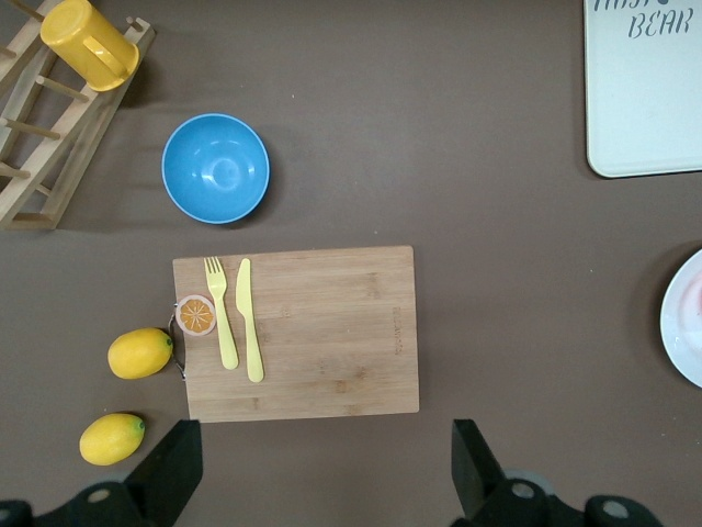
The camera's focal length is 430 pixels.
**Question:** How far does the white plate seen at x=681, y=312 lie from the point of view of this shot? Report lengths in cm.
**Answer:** about 58.1 centimeters

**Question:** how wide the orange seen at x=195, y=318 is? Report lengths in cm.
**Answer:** about 5.3 centimeters

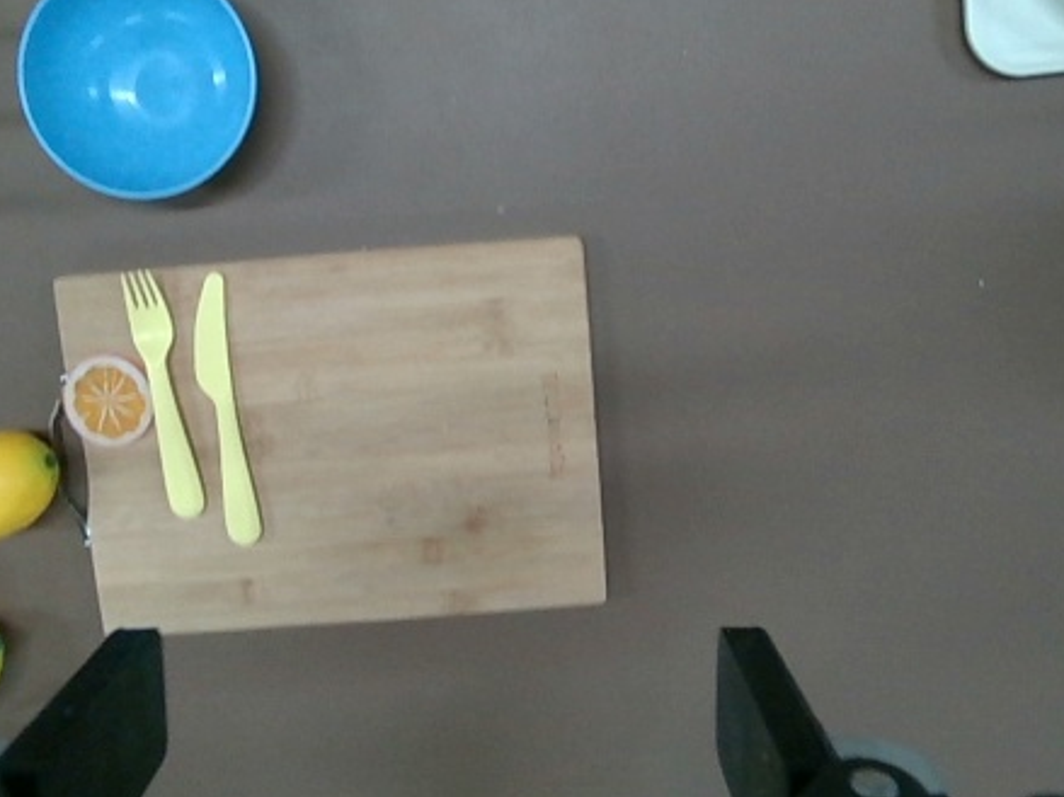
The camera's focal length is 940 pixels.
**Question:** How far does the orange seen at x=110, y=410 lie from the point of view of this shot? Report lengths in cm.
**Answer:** about 58.3 centimeters

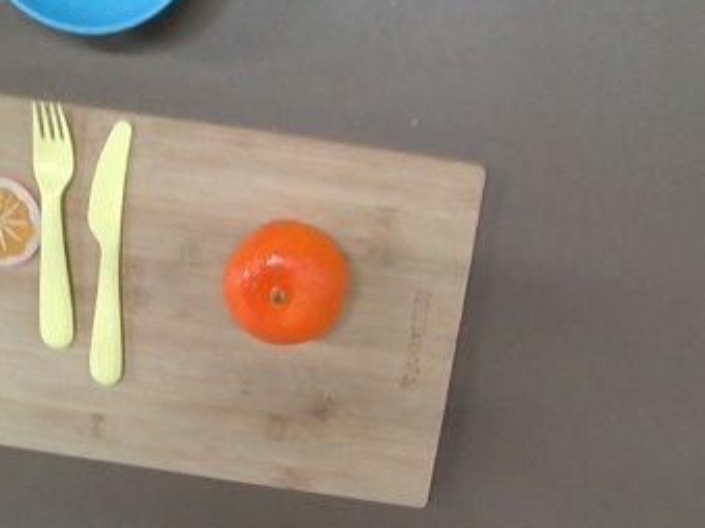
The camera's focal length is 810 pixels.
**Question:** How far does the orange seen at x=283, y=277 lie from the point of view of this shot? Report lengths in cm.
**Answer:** about 46.2 centimeters

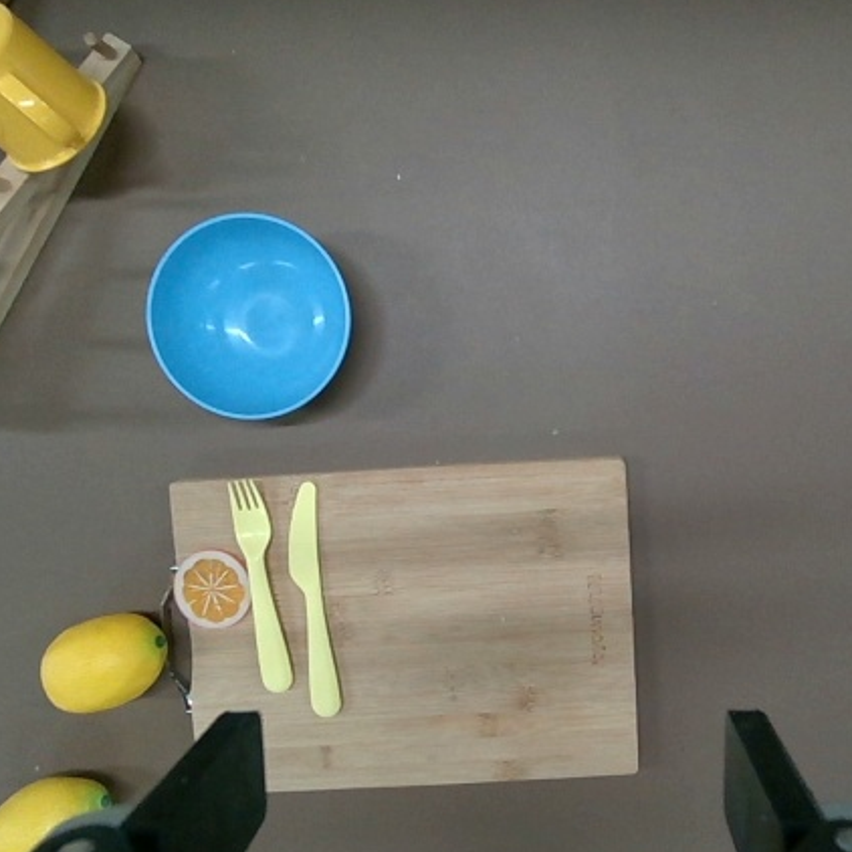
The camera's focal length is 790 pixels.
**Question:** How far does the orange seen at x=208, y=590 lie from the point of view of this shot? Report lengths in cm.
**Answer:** about 56.1 centimeters

